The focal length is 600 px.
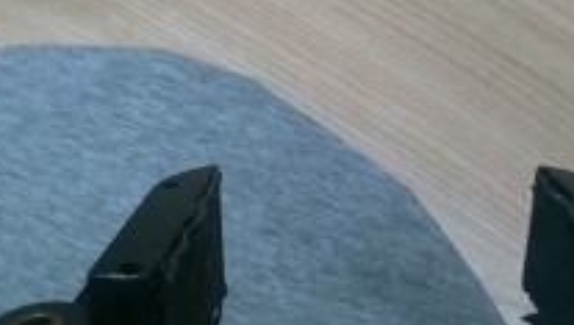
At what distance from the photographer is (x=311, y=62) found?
163mm

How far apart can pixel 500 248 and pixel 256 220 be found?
0.195 feet

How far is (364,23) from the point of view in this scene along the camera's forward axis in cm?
16.6

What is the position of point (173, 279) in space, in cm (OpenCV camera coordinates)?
(-1.3, 1.4, 7.3)

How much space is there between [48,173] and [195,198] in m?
0.077

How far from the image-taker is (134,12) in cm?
17.2

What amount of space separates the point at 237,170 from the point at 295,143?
0.016m

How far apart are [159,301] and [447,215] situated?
95 mm

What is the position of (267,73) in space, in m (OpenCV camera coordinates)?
(-0.005, -0.024, 0.163)

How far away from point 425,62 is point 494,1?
0.028 m

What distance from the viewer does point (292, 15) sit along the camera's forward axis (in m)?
0.168

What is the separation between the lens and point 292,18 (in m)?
0.168

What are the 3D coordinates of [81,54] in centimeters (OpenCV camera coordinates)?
(-5.3, -2.8, 16.2)

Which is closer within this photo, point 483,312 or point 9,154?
point 483,312

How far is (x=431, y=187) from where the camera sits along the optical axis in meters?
0.150

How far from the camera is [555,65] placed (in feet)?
0.519

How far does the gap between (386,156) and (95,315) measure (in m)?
0.098

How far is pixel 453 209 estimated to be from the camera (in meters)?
0.147

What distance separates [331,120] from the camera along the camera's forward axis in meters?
0.157

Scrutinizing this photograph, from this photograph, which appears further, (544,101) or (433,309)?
(544,101)
